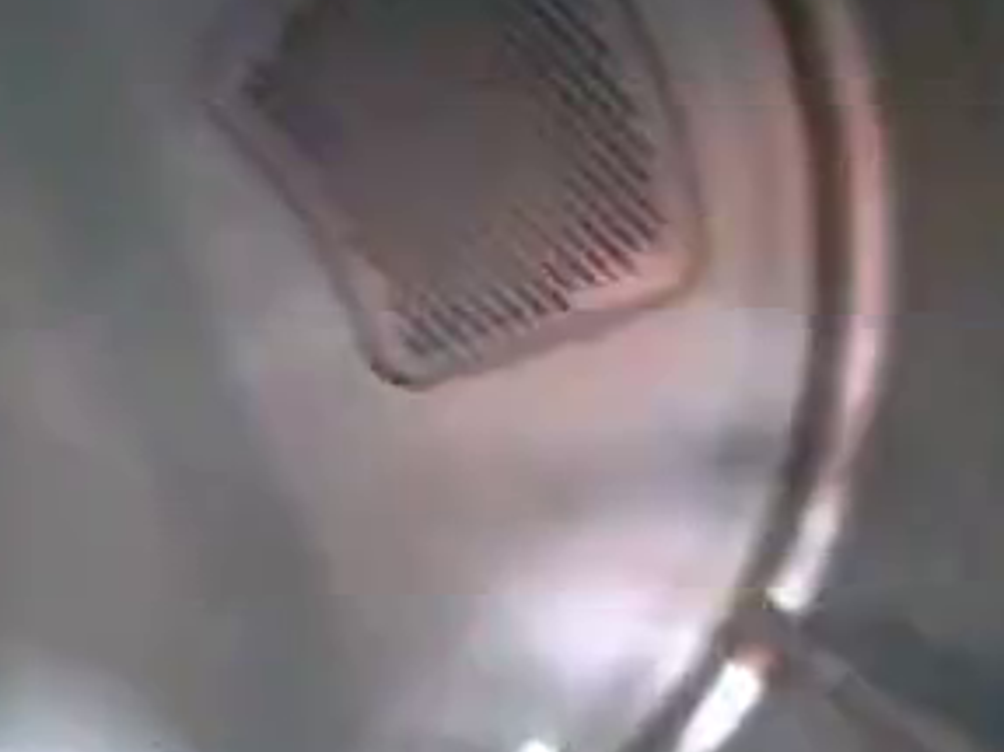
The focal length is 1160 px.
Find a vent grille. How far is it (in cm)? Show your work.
Location: (467, 124)
Endpoints: (302, 214), (634, 7)
Size in the image = sqrt((634 - 302)^2 + (214 - 7)^2) = 391 px
Real size: about 16.1 cm
Depth = focal length * real size / size in the image = 1160 * 16.1 / 391 = 47.8 cm
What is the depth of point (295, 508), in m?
0.53
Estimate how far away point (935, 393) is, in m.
0.48
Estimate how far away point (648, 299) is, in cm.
51.6
